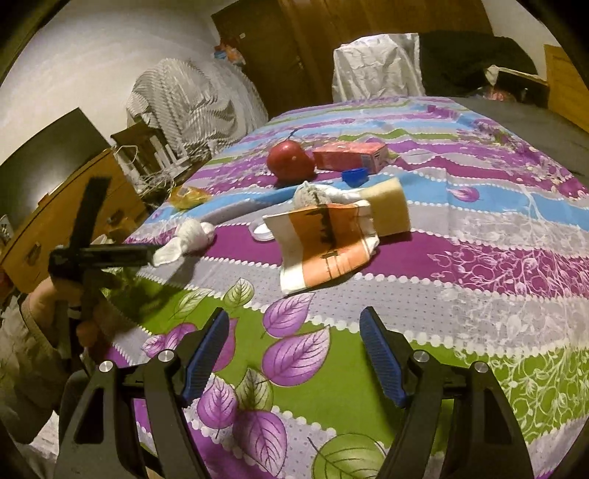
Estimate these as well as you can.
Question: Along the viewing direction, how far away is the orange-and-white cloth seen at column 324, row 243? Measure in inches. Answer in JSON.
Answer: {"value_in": 7}

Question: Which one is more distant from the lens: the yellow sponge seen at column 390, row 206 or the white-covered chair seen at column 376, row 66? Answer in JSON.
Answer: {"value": "white-covered chair"}

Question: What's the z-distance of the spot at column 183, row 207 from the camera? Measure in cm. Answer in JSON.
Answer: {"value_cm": 40}

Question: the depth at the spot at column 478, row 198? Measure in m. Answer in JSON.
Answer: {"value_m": 0.20}

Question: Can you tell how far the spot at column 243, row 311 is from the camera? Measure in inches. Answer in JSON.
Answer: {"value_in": 7}

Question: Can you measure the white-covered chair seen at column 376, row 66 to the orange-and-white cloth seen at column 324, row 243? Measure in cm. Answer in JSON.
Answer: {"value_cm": 153}

